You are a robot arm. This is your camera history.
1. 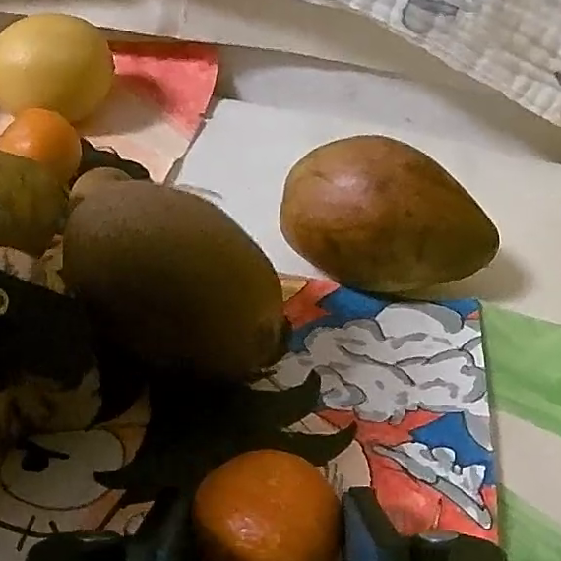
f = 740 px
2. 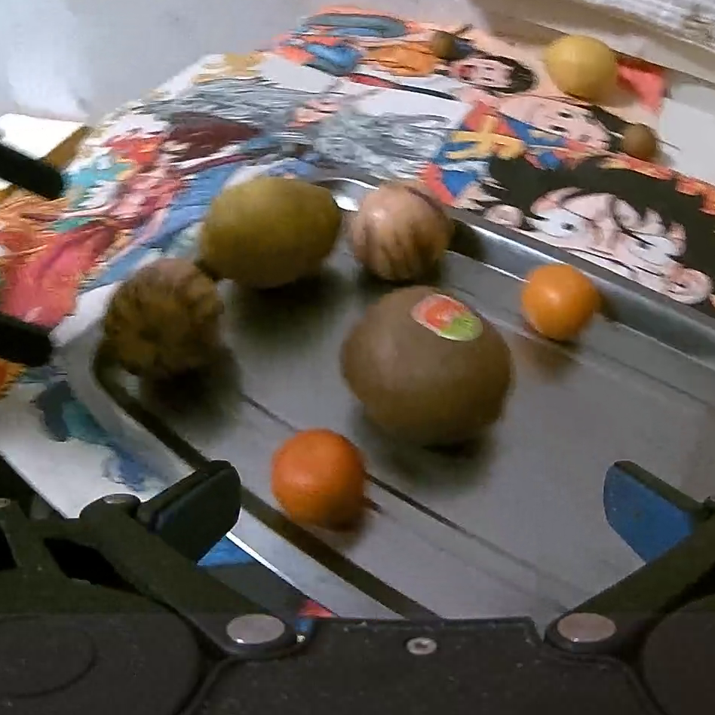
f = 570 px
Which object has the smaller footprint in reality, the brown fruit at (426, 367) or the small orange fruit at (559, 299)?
small orange fruit
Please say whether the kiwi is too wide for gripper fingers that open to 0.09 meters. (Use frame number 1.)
no
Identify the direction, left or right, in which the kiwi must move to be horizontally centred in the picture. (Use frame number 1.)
right
